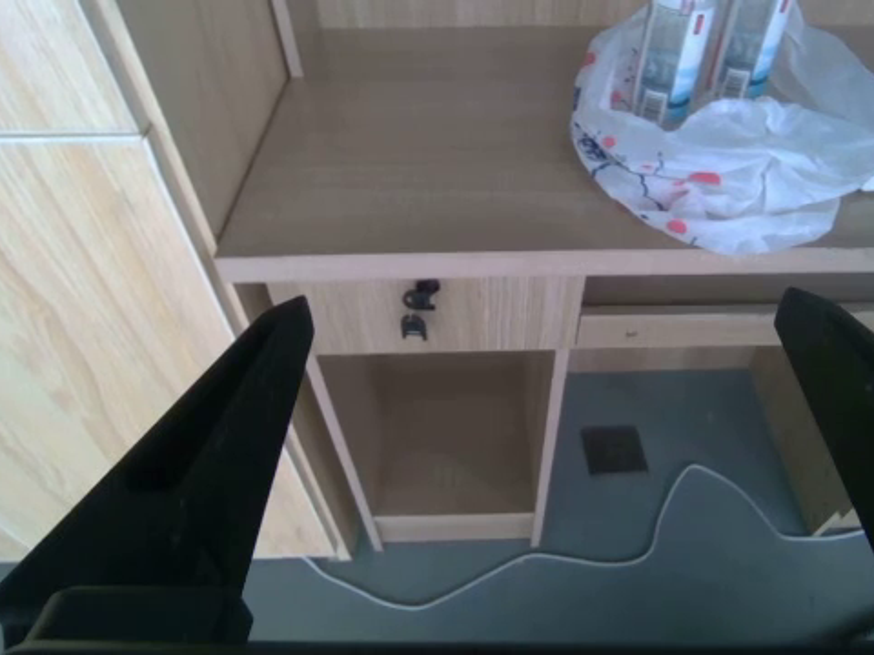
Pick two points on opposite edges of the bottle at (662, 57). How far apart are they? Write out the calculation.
Actual size ≈ 5.4 cm
Opposite edges: (640, 52), (700, 67)
Size in pixels = √((700 − 640)² + (67 − 52)²) = 62 px
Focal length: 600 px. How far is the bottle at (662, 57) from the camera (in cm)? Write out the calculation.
Depth = focal length × actual size ÷ size in pixels = 600 × 5.4 ÷ 62 = 52.3 cm
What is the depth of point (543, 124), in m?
0.629
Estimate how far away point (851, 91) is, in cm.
53.4
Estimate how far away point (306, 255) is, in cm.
49.7
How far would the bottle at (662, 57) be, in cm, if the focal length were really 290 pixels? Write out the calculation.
Depth = focal length × actual size ÷ size in pixels = 290 × 5.4 ÷ 62 = 25.3 cm
